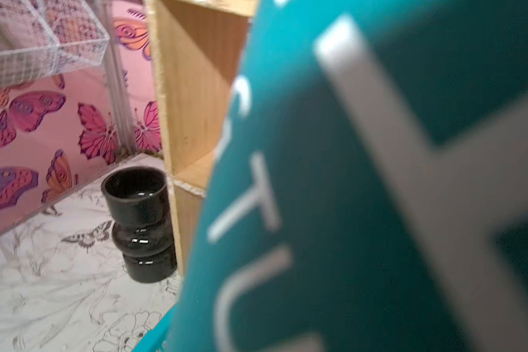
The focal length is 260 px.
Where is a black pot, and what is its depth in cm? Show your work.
Position in the image: (134, 189)
Edge pixels: (130, 167), (149, 282)
Size in the image = sqrt((149 - 130)**2 + (282 - 167)**2) = 117 px
Actual size ~ 19.2 cm
Depth = focal length * actual size / size in the image = 260 * 19.2 / 117 = 42.7 cm
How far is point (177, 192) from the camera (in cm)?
39.4
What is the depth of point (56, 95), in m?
0.601
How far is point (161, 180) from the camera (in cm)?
46.1
